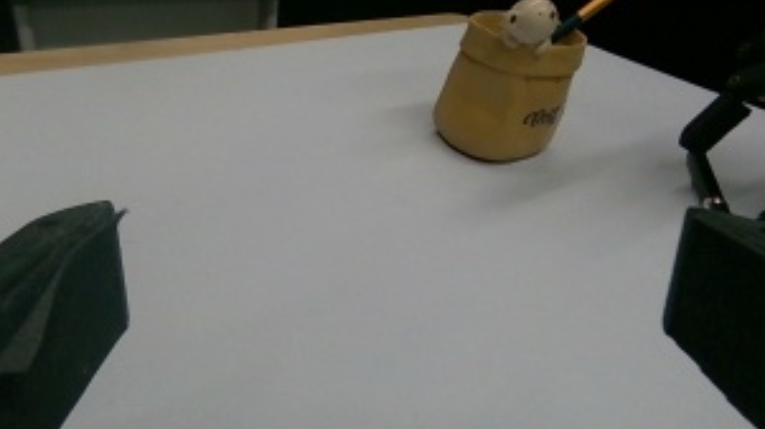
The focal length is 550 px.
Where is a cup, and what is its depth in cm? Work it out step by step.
Location: (501, 102)
Edge pixels: (451, 68), (564, 108)
Size in the image = √((564 - 451)² + (108 - 68)²) = 120 px
True size ≈ 7.6 cm
Distance = focal length · true size / size in the image = 550 · 7.6 / 120 = 34.8 cm
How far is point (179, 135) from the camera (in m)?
0.34
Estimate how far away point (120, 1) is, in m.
1.66
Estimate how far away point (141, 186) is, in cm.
29.0
